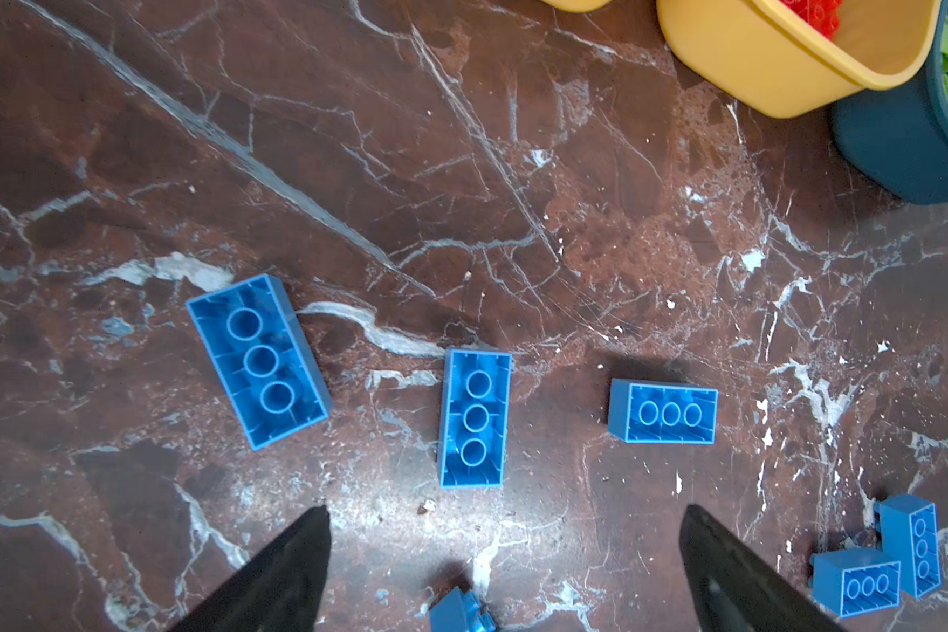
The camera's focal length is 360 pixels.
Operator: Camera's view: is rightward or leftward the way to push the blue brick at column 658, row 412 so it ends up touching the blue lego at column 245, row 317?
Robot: leftward
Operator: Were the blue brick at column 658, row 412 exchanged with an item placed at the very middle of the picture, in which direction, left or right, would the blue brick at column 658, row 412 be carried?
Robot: left
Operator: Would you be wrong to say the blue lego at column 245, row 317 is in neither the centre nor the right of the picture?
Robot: no
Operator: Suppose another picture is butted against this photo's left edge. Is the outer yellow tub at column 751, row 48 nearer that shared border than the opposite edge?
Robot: no
